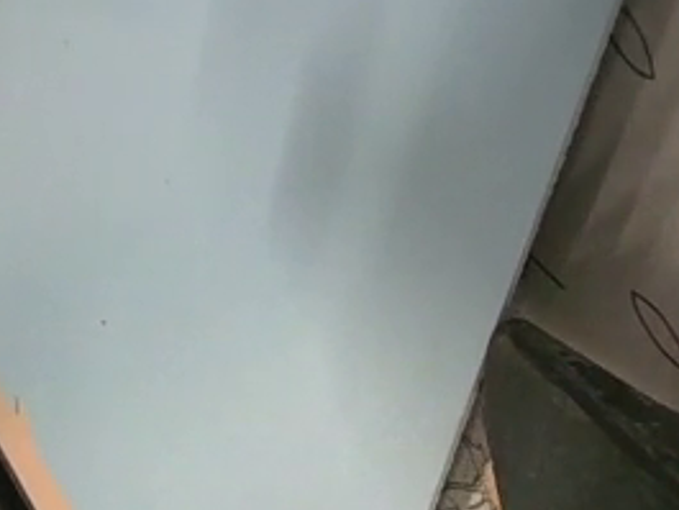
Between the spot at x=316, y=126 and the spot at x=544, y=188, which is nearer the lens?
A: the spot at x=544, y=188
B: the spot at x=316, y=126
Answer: A
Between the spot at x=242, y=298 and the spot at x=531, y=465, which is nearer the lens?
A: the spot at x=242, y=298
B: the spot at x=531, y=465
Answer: B
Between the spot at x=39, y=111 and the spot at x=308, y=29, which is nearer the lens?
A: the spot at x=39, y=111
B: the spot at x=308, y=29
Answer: B
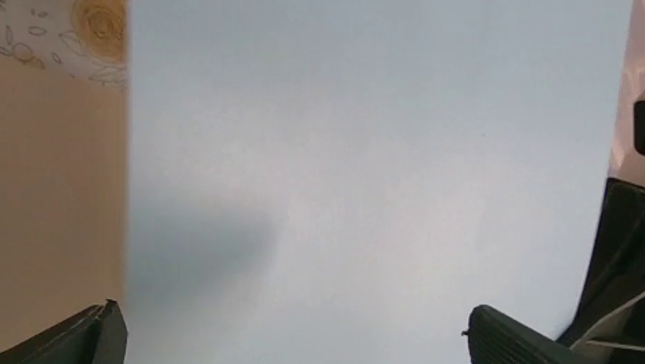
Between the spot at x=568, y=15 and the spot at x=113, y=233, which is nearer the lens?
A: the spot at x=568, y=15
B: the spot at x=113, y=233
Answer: A
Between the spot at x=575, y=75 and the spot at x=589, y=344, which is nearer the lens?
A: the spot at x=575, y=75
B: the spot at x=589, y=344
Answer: A
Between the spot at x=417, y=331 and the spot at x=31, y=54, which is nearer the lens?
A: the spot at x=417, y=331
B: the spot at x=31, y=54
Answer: A
